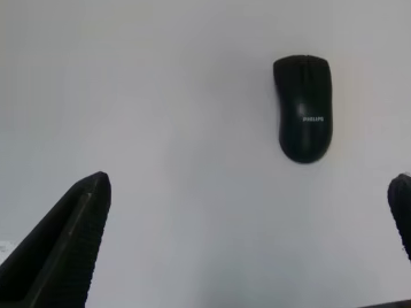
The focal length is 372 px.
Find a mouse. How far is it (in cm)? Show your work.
Location: (302, 91)
Opposite edges: (301, 55), (305, 163)
Apparent size = √((305 − 301)² + (163 − 55)²) = 108 px
Real size ≈ 11.0 cm
Distance = focal length × real size ÷ apparent size = 372 × 11.0 ÷ 108 = 37.9 cm
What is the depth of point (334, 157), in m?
0.39
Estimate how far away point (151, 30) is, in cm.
39.2
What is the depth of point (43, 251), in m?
0.09
